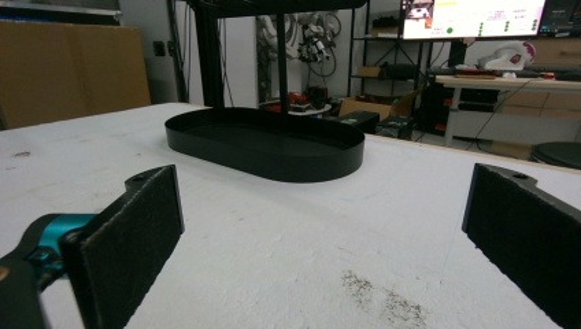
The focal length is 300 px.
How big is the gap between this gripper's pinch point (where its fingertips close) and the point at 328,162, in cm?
19.2

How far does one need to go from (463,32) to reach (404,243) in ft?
5.444

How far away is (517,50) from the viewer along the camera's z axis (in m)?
1.455

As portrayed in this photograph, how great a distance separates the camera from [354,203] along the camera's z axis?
0.881 feet

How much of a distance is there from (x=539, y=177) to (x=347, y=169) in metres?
0.202

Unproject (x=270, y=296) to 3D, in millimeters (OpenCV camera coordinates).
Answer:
(-11, 76, 170)

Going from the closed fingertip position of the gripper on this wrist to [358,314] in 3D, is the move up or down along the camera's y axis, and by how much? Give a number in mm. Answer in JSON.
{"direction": "down", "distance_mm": 74}

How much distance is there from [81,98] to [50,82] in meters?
0.141

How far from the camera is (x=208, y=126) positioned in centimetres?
50.2

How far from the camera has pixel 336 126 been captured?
0.411 metres

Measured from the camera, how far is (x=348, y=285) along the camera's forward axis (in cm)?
17.7

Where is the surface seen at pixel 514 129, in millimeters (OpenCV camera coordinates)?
(1278, -197, 1683)

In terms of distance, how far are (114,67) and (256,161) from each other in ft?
5.398

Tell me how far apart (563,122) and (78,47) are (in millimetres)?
2473

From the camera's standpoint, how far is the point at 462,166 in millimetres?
343

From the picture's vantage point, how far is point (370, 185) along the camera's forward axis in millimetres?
301

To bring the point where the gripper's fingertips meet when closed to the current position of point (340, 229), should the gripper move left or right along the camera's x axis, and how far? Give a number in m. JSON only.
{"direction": "right", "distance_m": 0.030}

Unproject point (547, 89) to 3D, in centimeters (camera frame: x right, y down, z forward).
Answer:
(94.5, -27.3, 108.6)

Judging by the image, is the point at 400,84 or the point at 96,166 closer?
the point at 96,166

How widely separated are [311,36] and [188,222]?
2980 mm

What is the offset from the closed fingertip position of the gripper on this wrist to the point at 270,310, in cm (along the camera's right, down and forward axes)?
(-1.9, 7.3, 4.9)

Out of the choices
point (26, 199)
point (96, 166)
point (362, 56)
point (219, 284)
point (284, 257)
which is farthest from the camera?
point (362, 56)

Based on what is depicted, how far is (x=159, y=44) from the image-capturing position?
5.859ft

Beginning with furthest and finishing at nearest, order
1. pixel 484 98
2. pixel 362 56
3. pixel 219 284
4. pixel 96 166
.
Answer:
pixel 362 56, pixel 484 98, pixel 96 166, pixel 219 284

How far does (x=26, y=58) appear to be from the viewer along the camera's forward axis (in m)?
1.287

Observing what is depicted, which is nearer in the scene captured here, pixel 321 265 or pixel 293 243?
pixel 321 265

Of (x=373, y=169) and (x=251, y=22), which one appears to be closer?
(x=373, y=169)
